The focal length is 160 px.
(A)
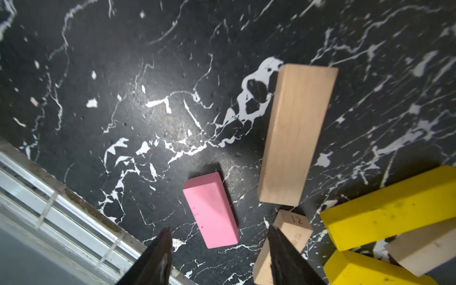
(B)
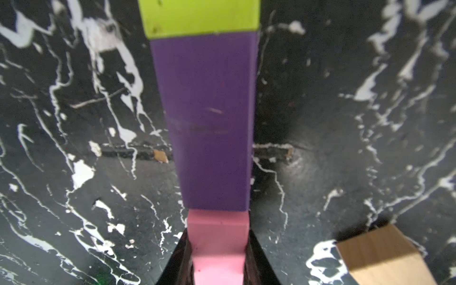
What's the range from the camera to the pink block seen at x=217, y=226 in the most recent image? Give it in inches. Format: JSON {"value_in": 2.8}
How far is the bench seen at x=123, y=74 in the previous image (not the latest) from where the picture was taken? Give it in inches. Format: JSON {"value_in": 4.5}
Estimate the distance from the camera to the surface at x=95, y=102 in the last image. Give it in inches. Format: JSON {"value_in": 2.7}
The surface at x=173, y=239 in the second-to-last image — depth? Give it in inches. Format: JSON {"value_in": 3.3}
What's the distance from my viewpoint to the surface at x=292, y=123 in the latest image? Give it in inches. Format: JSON {"value_in": 2.4}
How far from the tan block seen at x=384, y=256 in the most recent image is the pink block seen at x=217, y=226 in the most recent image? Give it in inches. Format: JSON {"value_in": 3.1}
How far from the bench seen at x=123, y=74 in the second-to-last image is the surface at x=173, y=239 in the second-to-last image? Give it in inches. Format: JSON {"value_in": 4.2}
